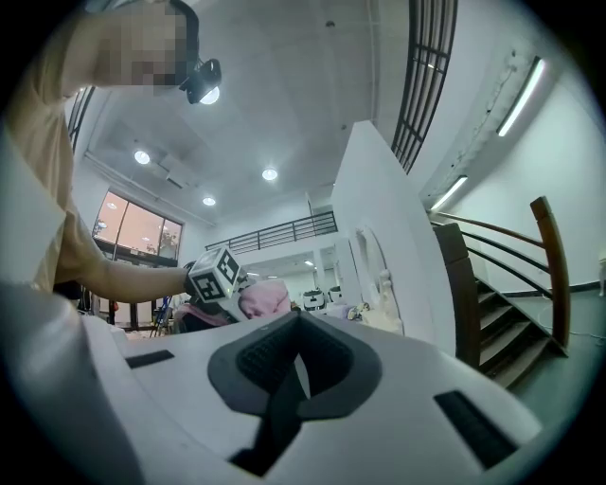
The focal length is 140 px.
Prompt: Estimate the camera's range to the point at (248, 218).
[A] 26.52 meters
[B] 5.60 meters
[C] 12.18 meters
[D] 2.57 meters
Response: B

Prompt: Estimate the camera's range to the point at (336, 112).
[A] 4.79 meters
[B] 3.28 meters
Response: B

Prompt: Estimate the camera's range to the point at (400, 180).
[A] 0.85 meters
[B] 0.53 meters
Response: B

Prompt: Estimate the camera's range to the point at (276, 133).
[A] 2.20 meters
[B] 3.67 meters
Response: B

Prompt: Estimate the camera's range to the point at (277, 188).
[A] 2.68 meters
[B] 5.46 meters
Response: B

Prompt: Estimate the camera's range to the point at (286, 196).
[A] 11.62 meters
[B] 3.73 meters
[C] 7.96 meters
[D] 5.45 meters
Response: D

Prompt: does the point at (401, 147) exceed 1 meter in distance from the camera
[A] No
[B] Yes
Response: B

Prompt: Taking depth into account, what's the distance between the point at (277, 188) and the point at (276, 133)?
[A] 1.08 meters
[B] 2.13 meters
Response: B

